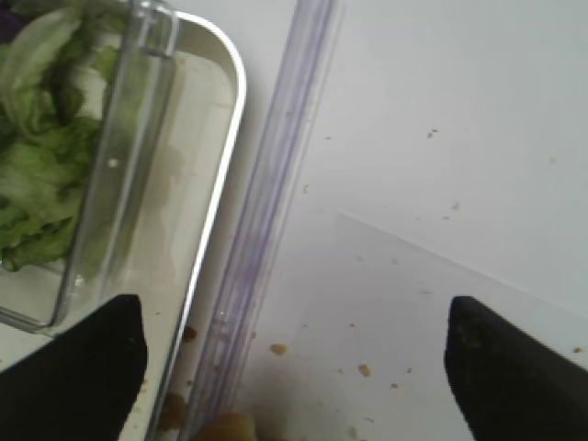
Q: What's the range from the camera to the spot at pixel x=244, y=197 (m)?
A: 0.214 meters
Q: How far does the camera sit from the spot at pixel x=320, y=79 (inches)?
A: 8.3 inches
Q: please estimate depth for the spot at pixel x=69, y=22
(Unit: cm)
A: 19.5 centimeters
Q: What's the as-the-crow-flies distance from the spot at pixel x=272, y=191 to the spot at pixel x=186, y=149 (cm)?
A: 4.6 centimeters
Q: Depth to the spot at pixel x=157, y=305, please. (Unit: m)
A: 0.218 meters
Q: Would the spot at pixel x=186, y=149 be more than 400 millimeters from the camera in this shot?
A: No
